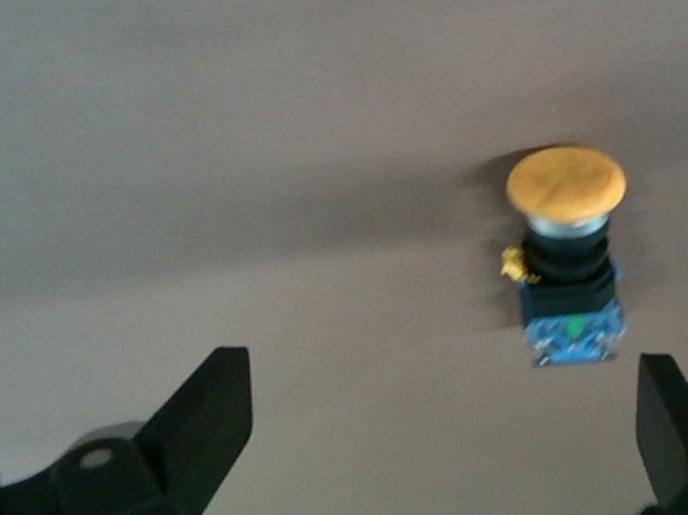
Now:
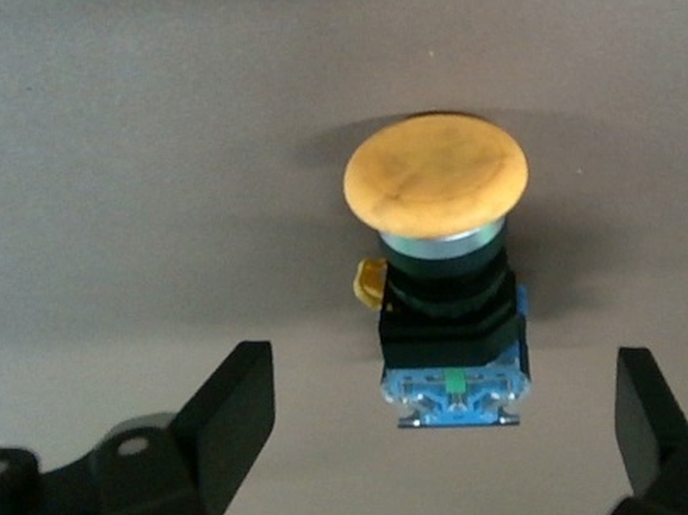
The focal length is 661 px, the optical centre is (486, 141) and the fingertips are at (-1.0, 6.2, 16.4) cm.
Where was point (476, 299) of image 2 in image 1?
[591, 266]
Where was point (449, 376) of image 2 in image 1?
[571, 323]
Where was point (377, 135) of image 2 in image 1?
[525, 161]
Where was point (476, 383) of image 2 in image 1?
[588, 328]
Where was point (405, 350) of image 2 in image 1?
[541, 305]
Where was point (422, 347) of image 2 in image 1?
[554, 302]
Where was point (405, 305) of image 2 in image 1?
[543, 273]
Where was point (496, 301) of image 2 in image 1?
[602, 269]
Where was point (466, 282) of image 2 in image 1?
[585, 255]
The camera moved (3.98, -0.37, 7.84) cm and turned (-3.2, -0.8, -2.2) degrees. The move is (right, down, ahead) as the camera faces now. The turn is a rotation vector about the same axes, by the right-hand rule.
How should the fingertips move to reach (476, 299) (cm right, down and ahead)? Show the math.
Match in image 1: (591, 266)
Lens distortion: small
Without the rotation = (591, 266) rotated by (3.2, 0.8, 2.2) degrees = (595, 232)
Parallax in x = 595 - 476 = 119 px
Pixels from centre = 595 - 486 = 109 px
Depth = (focal length * move right - pixels from centre * move ahead) / parallax = (661 * 3.98 - 109 * 7.84) / 119 = (2630.78 - 854.56) / 119 = 1776.22 / 119 = 14.9 cm
Right of the camera = (x - centre x) * depth / focal length = (476 - 486) * 14.9 / 661 = -0.2 cm
Down from the camera = (y - centre y) * depth / focal length = (299 - 141) * 14.9 / 661 = 3.6 cm
From the fingertips = (right, down, depth) - fingertips = (-0.2, 3.6, 14.9) - (-1.0, 6.2, 16.4) = (0.8, -2.6, -1.5) cm
Would the fingertips close on that exact spot? no
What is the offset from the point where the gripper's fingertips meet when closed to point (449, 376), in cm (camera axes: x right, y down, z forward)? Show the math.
Match in image 1: (571, 323)
Lens distortion: small
Without the rotation = (571, 323) rotated by (3.2, 0.8, 2.2) degrees = (573, 287)
Parallax in x = 573 - 449 = 124 px
Pixels from centre = 573 - 486 = 87 px
Depth = (focal length * move right - pixels from centre * move ahead) / parallax = (661 * 3.98 - 87 * 7.84) / 124 = (2630.78 - 682.08) / 124 = 1948.7 / 124 = 15.7 cm
Right of the camera = (x - centre x) * depth / focal length = (449 - 486) * 15.7 / 661 = -0.9 cm
Down from the camera = (y - centre y) * depth / focal length = (376 - 141) * 15.7 / 661 = 5.6 cm
From the fingertips = (right, down, depth) - fingertips = (-0.9, 5.6, 15.7) - (-1.0, 6.2, 16.4) = (0.1, -0.6, -0.7) cm
Would the fingertips close on that exact spot? yes
